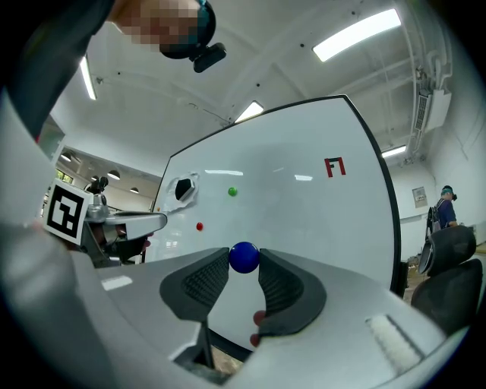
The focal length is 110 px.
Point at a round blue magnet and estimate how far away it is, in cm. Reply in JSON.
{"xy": [245, 257], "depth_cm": 8.8}
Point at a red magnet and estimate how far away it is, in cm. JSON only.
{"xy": [200, 226], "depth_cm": 41.0}
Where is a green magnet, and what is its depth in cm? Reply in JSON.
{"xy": [232, 192], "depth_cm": 38.1}
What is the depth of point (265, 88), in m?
1.794
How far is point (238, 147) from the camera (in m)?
0.457
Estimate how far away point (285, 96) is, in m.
1.859
